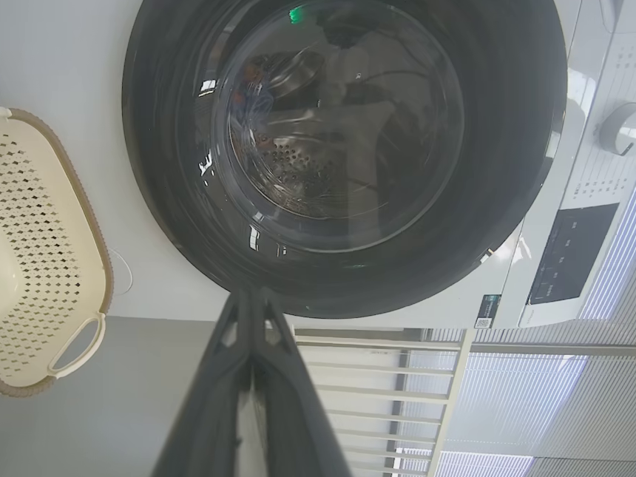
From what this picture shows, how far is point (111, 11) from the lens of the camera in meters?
0.349

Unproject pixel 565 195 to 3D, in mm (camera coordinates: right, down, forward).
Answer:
(272, -48, 444)

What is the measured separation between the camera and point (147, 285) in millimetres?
540

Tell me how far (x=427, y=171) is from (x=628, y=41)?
20.5cm

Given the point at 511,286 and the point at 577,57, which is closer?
the point at 577,57

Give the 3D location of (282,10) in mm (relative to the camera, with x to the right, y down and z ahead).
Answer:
(-35, -234, 366)

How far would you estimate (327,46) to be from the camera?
15.85 inches

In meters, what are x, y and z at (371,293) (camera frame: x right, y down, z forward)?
(0.066, 0.070, 0.476)

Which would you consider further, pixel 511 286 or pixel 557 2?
pixel 511 286

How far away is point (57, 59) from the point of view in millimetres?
372

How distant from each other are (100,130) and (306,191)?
0.273m

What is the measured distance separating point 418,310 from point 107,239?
460mm

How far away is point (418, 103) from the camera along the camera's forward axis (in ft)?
1.386

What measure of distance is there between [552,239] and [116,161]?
0.545 m

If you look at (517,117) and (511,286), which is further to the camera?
(511,286)

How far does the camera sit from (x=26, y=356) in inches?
14.86

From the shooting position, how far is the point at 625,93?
385 millimetres

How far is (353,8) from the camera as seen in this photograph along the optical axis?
36.5 cm

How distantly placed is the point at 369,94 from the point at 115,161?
32.5 cm

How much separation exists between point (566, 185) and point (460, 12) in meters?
0.227

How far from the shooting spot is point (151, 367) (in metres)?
0.828
